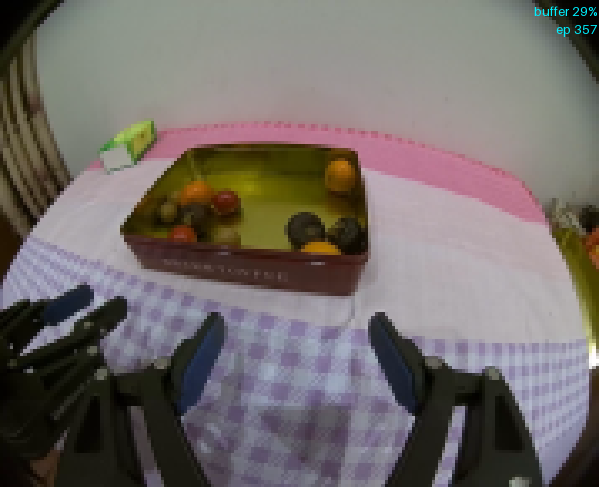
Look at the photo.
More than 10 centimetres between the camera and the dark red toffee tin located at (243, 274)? Yep
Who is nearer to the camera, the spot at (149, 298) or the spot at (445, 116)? The spot at (149, 298)
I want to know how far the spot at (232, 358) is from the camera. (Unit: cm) Roughly 17.2 centimetres
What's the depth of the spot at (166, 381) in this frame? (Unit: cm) Roughly 6.3 centimetres
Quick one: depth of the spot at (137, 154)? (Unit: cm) Roughly 38.5 centimetres
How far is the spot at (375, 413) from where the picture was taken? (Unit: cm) Roughly 14.5 centimetres
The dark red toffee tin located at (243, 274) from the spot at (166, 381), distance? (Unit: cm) Roughly 13.8 centimetres
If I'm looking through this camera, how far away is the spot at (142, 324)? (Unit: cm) Roughly 18.3 centimetres
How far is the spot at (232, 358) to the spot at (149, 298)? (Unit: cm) Roughly 11.0 centimetres
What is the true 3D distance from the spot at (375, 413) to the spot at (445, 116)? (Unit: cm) Roughly 51.7 centimetres
